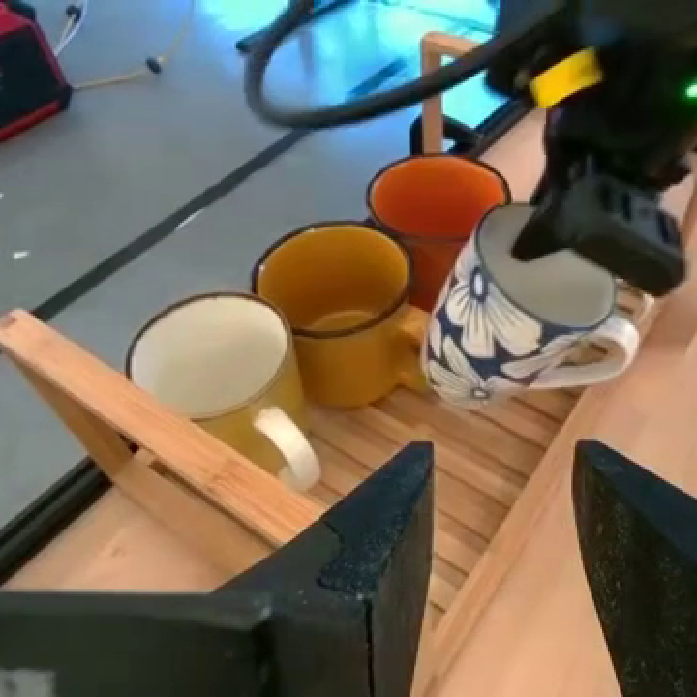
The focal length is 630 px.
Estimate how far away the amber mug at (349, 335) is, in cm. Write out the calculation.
Real span ≈ 13.9 cm
Opposite edges: (315, 224), (371, 404)
Span in the image = √((371 - 315)² + (404 - 224)²) = 189 px
Depth = focal length × real span / span in the image = 630 × 13.9 / 189 = 46.3 cm
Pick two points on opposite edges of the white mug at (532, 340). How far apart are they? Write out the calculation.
Real span ≈ 9.5 cm
Opposite edges: (452, 273), (584, 384)
Span in the image = √((584 - 452)² + (384 - 273)²) = 172 px
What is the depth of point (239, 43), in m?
2.90
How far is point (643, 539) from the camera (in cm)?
7.6
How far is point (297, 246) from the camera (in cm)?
46.1
